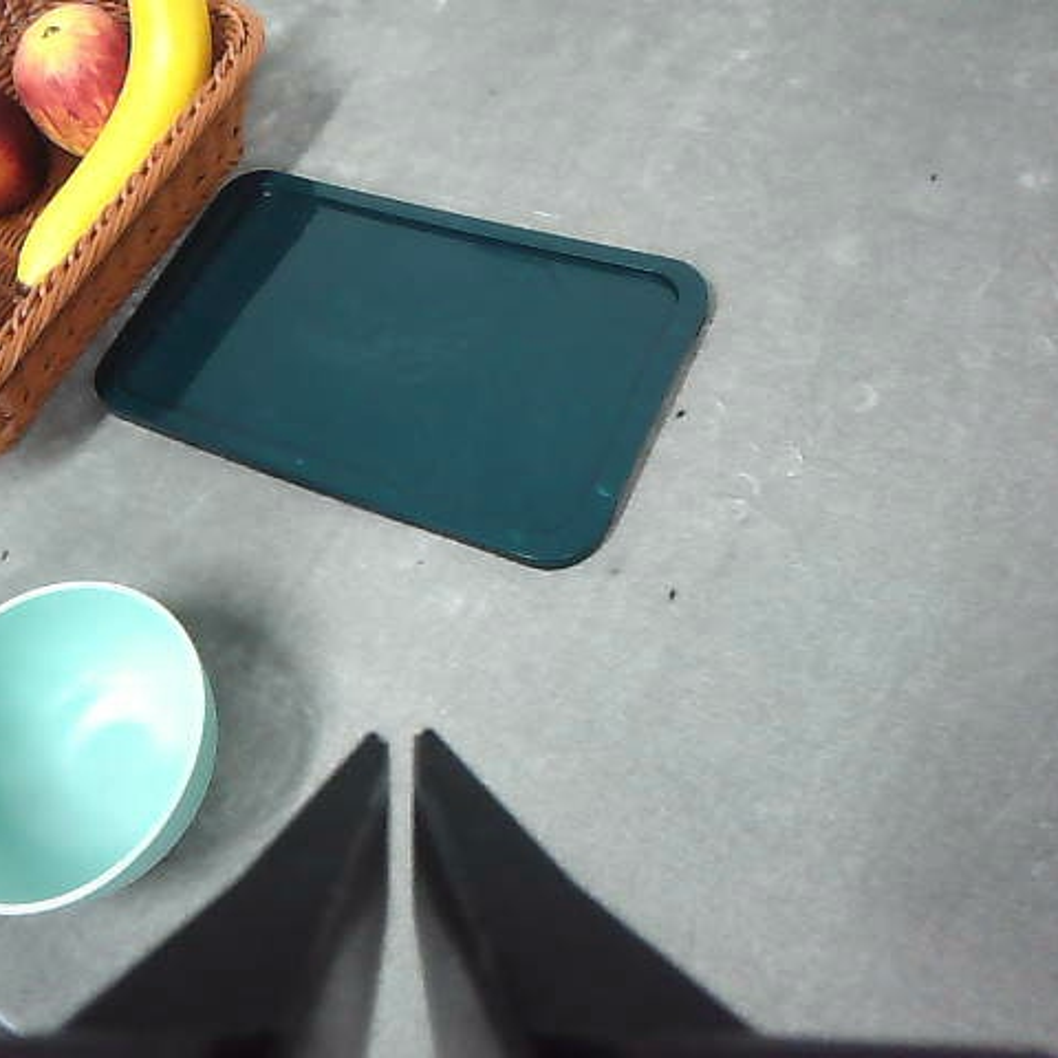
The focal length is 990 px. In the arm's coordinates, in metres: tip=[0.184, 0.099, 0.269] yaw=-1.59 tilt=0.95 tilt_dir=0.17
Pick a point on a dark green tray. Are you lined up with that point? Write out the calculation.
Dark green tray: at (415, 366)
Where the gripper would land, going straight down: (586, 1006)
Error right in the picture ≈ -0.051 m
Error up in the picture ≈ 0.268 m
Picture right, in the arm's axes = (cos(yaw), sin(yaw)) = (cos(-1.59), sin(-1.59)) = (-0.019, -1.000)
Picture up, in the arm's axes = (-sin(yaw), cos(yaw)) = (1.000, -0.019)
Move = error right × picture right + error up × picture up = -0.051 × (-0.019, -1.000) + 0.268 × (1.000, -0.019) = (0.269, 0.046) m
New position = tip + move = (0.184, 0.099) + (0.269, 0.046) = (0.453, 0.145) m
Length of the move = √(0.269² + 0.046²) = 0.273 m
Lined up (within 0.02 m)? 0.273 ≥ 0.02, so no
